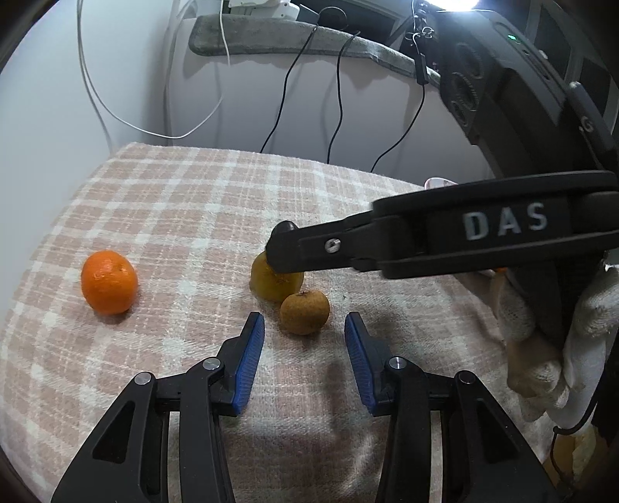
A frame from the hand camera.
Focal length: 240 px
In the actual world, the surface at [279, 187] is how far from the surface at [157, 161] (centimetres)? ~14.3 centimetres
Please tell me whether the surface at [356, 204] or the surface at [258, 215] is farther from the camera. the surface at [356, 204]
As seen in the photo, which lies farther from the camera: the surface at [328, 296] or the surface at [345, 186]? the surface at [345, 186]
The surface at [279, 187] is less than 10 centimetres from camera, true? (Y/N) N
please estimate depth for the surface at [157, 161]
I need it in centimetres. ~20.9 centimetres
Measure the surface at [258, 215] to the surface at [345, 186], straight line. I need it in centimetres. ~11.3 centimetres
